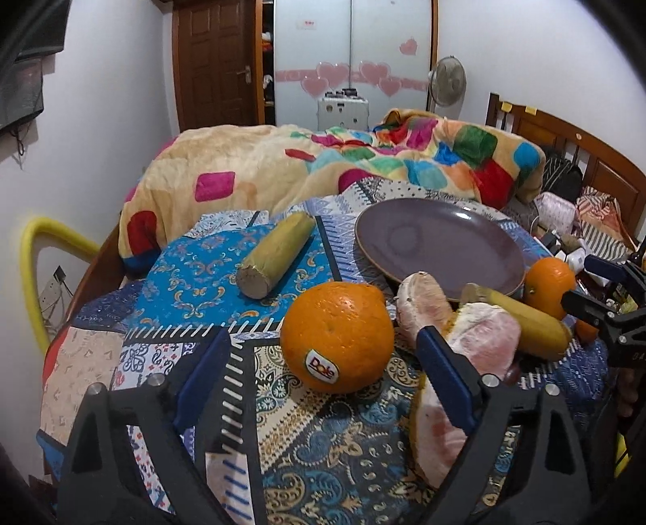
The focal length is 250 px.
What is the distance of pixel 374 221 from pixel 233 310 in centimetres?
17.8

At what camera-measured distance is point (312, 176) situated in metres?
0.48

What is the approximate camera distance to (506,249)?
0.765 feet

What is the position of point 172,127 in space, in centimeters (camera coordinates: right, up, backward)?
(-162.4, 142.9, -201.3)

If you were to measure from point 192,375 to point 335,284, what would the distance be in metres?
0.09

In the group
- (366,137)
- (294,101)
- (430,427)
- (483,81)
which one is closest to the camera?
(430,427)

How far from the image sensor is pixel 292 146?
0.66 m

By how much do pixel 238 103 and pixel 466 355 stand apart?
8.925 feet

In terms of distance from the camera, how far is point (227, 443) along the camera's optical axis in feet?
0.36

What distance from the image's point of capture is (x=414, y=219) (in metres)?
0.30

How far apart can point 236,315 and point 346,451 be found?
0.13 metres

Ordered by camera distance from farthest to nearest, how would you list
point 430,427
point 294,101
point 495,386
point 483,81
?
point 294,101, point 483,81, point 430,427, point 495,386

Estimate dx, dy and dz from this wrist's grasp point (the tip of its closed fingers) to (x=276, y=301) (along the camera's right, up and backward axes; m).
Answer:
(-0.040, 0.000, -0.075)

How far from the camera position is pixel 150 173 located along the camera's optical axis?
0.51 meters

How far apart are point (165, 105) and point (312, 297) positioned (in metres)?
2.85

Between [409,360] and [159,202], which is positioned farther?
[159,202]

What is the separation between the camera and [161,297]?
0.670 ft

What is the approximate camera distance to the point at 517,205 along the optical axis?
61.2cm

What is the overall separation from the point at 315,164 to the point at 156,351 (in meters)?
0.48

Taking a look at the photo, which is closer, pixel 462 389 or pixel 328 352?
pixel 462 389

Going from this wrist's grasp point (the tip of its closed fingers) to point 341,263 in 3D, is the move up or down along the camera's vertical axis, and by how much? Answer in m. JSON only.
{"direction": "up", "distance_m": 0.032}

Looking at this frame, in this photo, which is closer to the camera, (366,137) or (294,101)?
(366,137)

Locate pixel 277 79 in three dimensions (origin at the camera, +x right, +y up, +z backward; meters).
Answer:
(-0.373, 1.439, -1.566)

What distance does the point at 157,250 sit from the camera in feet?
1.63

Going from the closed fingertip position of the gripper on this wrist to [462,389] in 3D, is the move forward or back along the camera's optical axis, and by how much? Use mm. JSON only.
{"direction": "back", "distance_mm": 66}

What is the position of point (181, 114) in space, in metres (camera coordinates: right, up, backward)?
(-1.498, 1.533, -1.968)

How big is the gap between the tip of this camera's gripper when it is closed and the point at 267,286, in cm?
8.0
